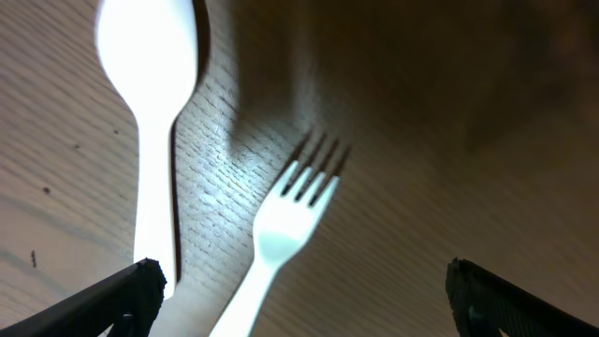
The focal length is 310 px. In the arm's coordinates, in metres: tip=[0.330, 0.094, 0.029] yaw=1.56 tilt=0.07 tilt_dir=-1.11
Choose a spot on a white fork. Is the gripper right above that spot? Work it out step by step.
White fork: pixel (287, 218)
Going straight down, the gripper lands at: (305, 207)
Gap right in the picture ≈ -0.008 m
Gap up in the picture ≈ -0.006 m
Picture right, in the arm's axes = (cos(yaw), sin(yaw)) = (cos(1.56), sin(1.56)) = (0.011, 1.000)
Picture up, in the arm's axes = (-sin(yaw), cos(yaw)) = (-1.000, 0.011)
Move = gap right × picture right + gap up × picture up = -0.008 × (0.011, 1.000) + (-0.006) × (-1.000, 0.011) = (0.006, -0.008) m
Goal = tip + move = (0.330, 0.094) + (0.006, -0.008) = (0.336, 0.086) m
Length of the move = √(0.006² + (-0.008)²) = 0.010 m
Lined up (within 0.02 m)? 0.010 < 0.02, so yes
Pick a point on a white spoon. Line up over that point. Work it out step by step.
White spoon: pixel (146, 41)
Going straight down, the gripper lands at: (305, 207)
Gap right in the picture ≈ -0.055 m
Gap up in the picture ≈ 0.064 m
Picture right, in the arm's axes = (cos(yaw), sin(yaw)) = (cos(1.56), sin(1.56)) = (0.011, 1.000)
Picture up, in the arm's axes = (-sin(yaw), cos(yaw)) = (-1.000, 0.011)
Move = gap right × picture right + gap up × picture up = -0.055 × (0.011, 1.000) + 0.064 × (-1.000, 0.011) = (-0.065, -0.054) m
Goal = tip + move = (0.330, 0.094) + (-0.065, -0.054) = (0.265, 0.040) m
Length of the move = √((-0.065)² + (-0.054)²) = 0.085 m
Lined up to begin with (within 0.02 m)? 0.085 ≥ 0.02, so no
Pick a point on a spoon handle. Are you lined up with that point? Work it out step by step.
Spoon handle: pixel (154, 223)
Going straight down, the gripper lands at: (305, 207)
Gap right in the picture ≈ -0.071 m
Gap up in the picture ≈ -0.015 m
Picture right, in the arm's axes = (cos(yaw), sin(yaw)) = (cos(1.56), sin(1.56)) = (0.011, 1.000)
Picture up, in the arm's axes = (-sin(yaw), cos(yaw)) = (-1.000, 0.011)
Move = gap right × picture right + gap up × picture up = -0.071 × (0.011, 1.000) + (-0.015) × (-1.000, 0.011) = (0.014, -0.071) m
Goal = tip + move = (0.330, 0.094) + (0.014, -0.071) = (0.344, 0.023) m
Length of the move = √(0.014² + (-0.071)²) = 0.072 m
Lined up (within 0.02 m)? 0.072 ≥ 0.02, so no
